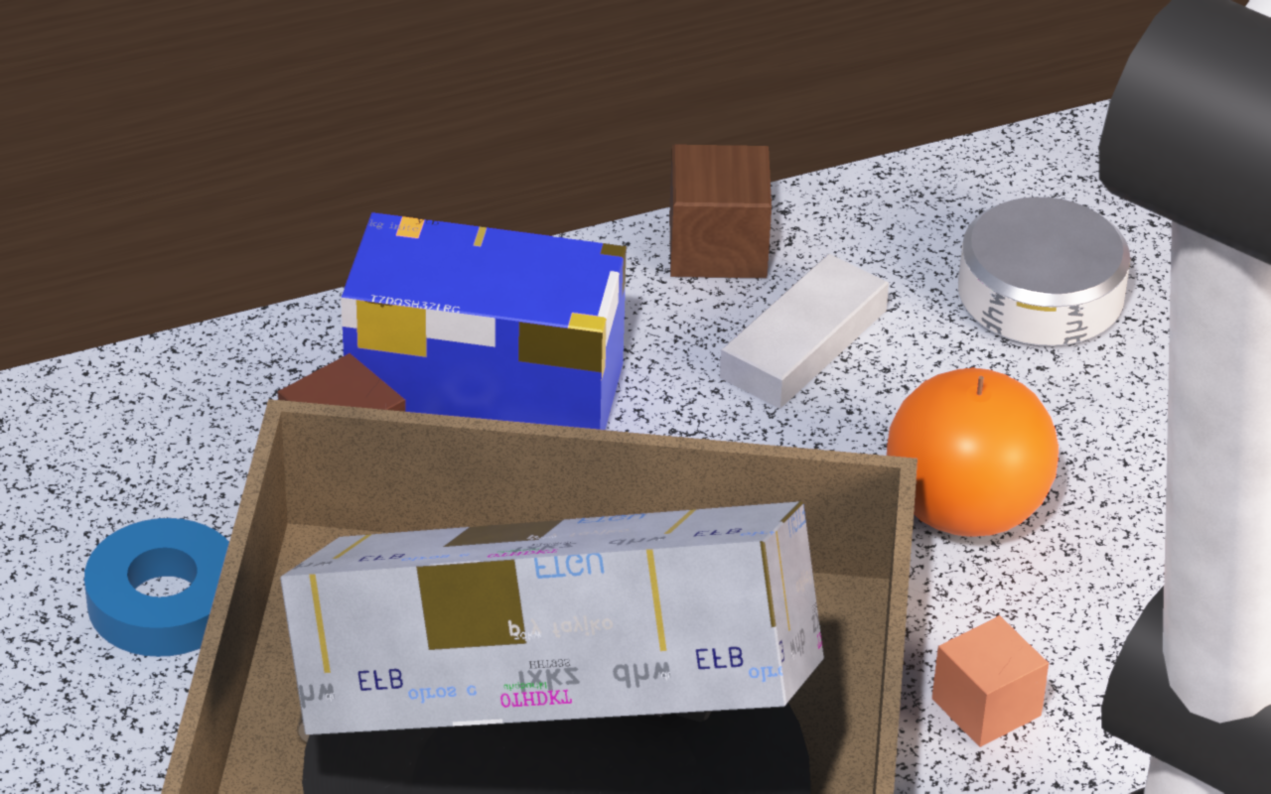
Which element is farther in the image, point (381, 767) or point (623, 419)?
point (623, 419)

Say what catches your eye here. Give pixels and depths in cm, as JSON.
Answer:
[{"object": "block", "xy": [990, 681], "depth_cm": 159.0}]

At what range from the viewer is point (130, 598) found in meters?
1.637

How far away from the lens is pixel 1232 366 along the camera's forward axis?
1.232 meters

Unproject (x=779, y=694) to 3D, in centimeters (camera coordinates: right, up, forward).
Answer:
(5.8, -12.0, 144.6)

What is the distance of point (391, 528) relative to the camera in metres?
1.694

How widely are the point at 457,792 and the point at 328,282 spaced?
4.895 feet

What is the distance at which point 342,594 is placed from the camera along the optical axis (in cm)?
148.9

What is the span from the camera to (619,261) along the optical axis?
1.730 metres

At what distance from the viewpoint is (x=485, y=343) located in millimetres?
1711

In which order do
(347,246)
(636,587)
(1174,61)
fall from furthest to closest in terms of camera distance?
(347,246) → (636,587) → (1174,61)

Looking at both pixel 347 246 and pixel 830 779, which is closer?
pixel 830 779

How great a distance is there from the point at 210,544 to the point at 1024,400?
38.5 cm

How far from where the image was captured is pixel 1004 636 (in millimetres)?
1610

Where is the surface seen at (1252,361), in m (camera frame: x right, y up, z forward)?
(0.211, 0.012, 1.229)

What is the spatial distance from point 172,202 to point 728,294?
1.344 meters

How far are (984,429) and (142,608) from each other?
15.56 inches

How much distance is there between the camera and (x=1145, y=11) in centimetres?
333.9
